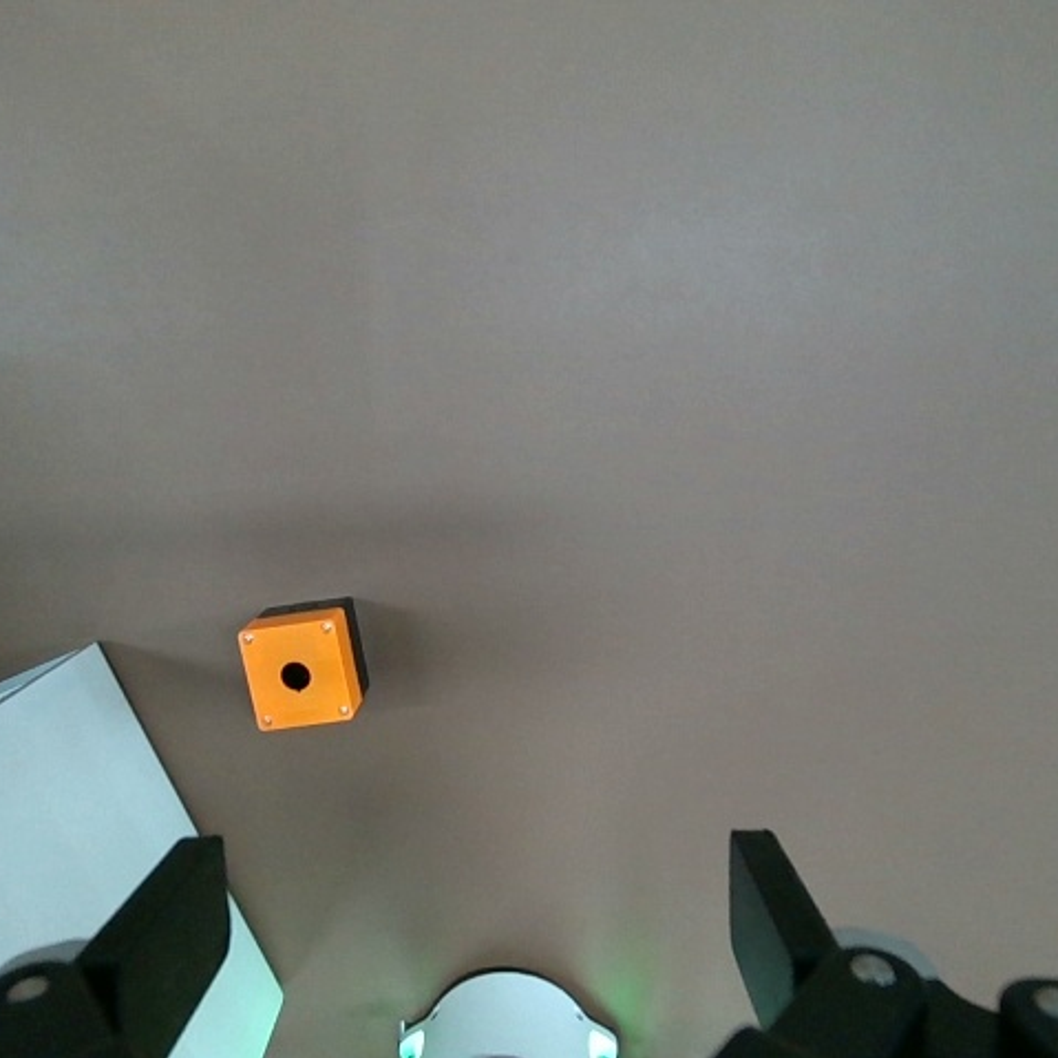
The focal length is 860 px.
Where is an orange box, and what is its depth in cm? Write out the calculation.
Location: (301, 652)
Edges: (246, 675), (364, 655)
Span in the image = √((364 − 246)² + (675 − 655)²) = 120 px
Actual span ≈ 8.6 cm
Distance from the camera = focal length × actual span ÷ span in the image = 860 × 8.6 ÷ 120 = 61.6 cm
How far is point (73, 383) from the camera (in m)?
0.64
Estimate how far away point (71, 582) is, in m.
0.67
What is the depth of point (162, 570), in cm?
66.8
